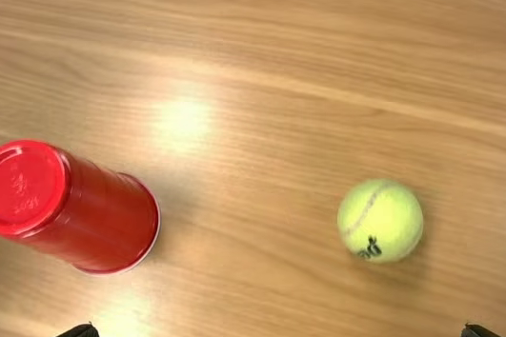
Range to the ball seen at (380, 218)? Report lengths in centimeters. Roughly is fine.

26 centimeters

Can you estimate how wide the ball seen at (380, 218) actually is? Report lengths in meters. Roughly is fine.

0.06 meters

